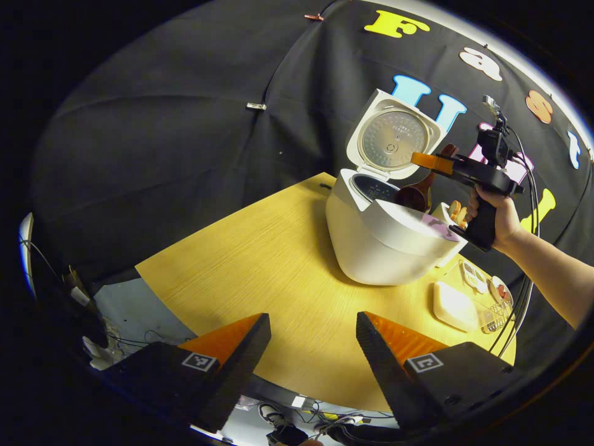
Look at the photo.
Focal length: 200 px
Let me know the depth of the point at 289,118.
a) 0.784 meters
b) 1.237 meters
a
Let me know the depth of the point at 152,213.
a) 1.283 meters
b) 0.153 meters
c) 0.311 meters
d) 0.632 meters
d
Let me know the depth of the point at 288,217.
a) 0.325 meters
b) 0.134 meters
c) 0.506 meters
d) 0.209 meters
c
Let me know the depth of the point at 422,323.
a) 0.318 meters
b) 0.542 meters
a
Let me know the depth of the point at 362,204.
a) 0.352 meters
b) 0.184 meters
a
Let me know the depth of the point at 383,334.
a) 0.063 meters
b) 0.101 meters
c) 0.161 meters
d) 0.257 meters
b
